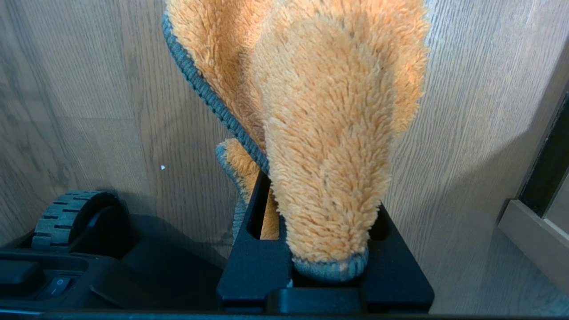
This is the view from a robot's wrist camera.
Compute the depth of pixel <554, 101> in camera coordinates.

40.2 centimeters.

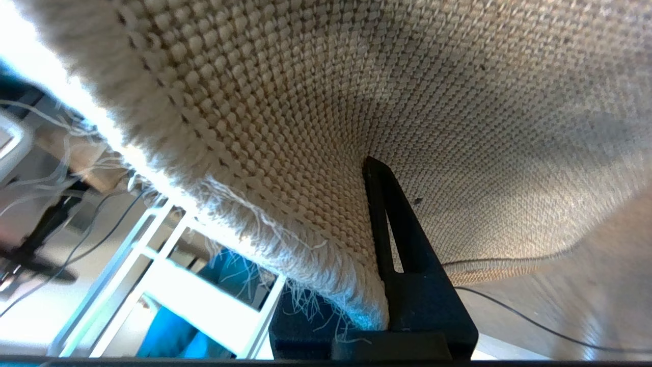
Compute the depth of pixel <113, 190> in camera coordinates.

133.6 centimeters.

